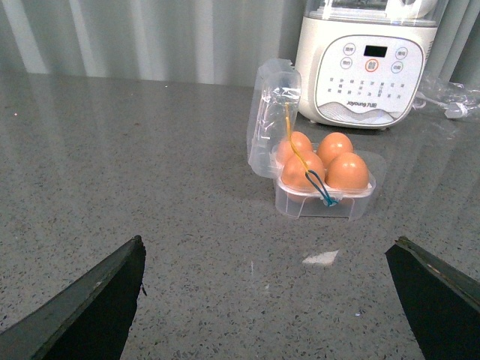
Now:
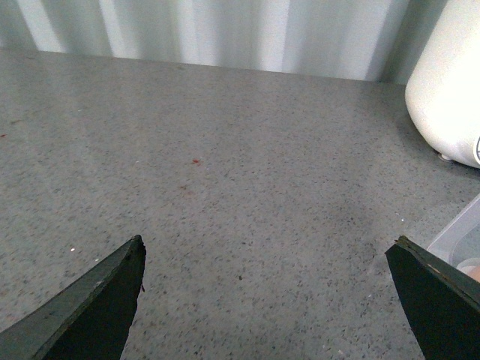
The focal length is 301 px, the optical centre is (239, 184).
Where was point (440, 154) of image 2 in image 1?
[309, 119]
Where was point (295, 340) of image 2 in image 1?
[178, 188]
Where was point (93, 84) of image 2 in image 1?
[69, 89]
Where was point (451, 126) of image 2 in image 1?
[304, 95]
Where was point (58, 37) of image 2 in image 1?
[43, 59]
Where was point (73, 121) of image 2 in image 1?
[52, 107]
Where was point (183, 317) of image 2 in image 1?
[113, 182]
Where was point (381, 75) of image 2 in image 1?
hidden
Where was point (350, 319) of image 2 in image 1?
[215, 181]
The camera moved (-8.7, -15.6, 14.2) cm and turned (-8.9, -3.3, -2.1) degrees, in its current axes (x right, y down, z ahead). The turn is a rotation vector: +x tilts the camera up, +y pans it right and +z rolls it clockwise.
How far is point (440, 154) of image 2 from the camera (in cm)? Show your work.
In image 1: (309, 119)
Lens distortion: small
Without the rotation = (309, 119) rotated by (8.9, 3.3, 2.1) degrees = (335, 70)
Disparity in x = 335 - 440 = -105 px
Pixels from centre = 335 - 239 = 96 px
Depth = (focal length * move right - pixels from centre * move ahead) / disparity = (301 * (-8.7) - 96 * 14.2) / (-105) = (-2618.7 - 1363.2) / (-105) = -3981.9 / (-105) = 37.9 cm
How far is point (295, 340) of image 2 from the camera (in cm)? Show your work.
In image 1: (178, 188)
Lens distortion: small
Without the rotation = (178, 188) rotated by (8.9, 3.3, 2.1) degrees = (196, 139)
Disparity in y = 139 - 340 = -201 px
Pixels from centre = 139 - 184 = -45 px
Depth = (focal length * move down - pixels from centre * move ahead) / disparity = (301 * (-15.6) - (-45) * 14.2) / (-201) = (-4695.6 - (-639)) / (-201) = -4056.6 / (-201) = 20.2 cm
